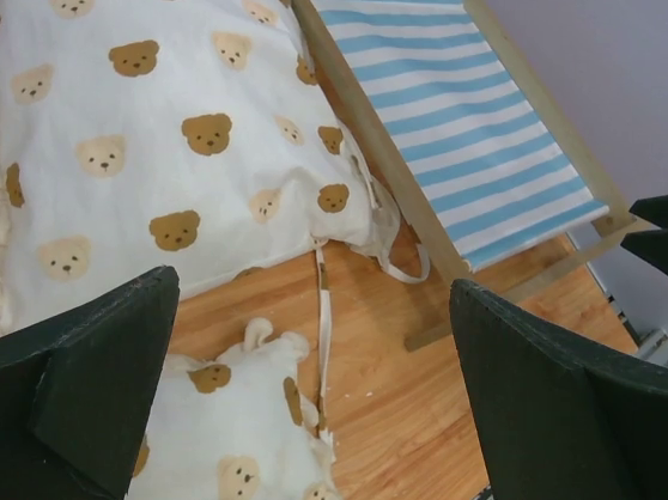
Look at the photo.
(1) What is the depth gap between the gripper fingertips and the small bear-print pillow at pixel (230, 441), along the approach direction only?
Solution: 1.2 cm
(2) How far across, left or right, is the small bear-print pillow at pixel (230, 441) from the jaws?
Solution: Left by 5.9 cm
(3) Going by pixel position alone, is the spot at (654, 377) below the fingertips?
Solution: Yes
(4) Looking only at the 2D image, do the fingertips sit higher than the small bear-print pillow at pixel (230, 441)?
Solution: Yes
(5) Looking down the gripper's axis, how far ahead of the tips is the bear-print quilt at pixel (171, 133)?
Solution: 21.0 cm
